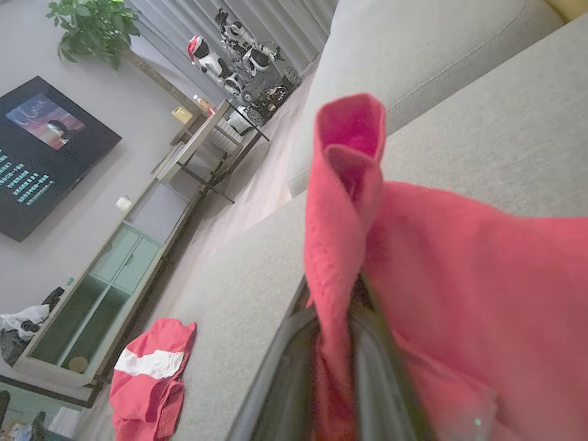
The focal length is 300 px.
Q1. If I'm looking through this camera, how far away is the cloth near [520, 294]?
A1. 10.7 centimeters

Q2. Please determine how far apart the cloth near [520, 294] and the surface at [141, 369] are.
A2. 49.9 centimeters

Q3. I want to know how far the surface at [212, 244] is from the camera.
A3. 208.2 centimeters

